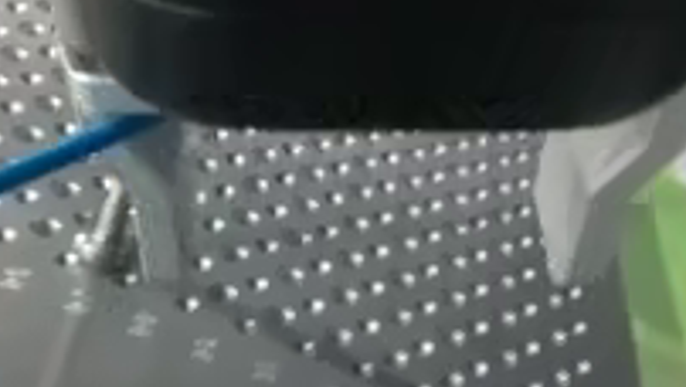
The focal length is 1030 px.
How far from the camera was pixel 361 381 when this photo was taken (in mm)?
324

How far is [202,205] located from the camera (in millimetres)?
356

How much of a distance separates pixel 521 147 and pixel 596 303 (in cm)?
9.3

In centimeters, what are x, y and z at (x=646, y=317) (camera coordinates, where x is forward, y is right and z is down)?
(41.0, 11.9, 4.9)

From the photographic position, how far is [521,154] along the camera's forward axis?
465 mm

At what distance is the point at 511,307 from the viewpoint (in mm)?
381

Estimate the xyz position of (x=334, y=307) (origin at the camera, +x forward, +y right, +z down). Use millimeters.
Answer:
(344, -3, 38)

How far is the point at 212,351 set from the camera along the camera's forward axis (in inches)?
12.17

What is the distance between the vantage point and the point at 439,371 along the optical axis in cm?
34.1

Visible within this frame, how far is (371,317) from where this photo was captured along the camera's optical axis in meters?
0.35

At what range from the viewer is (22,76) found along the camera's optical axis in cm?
37.1

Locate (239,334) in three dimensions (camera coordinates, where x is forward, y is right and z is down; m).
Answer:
(0.318, -0.032, 0.044)

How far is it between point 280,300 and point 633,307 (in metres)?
0.15

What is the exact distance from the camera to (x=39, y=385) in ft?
0.91

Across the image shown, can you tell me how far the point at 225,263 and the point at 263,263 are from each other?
0.046 feet
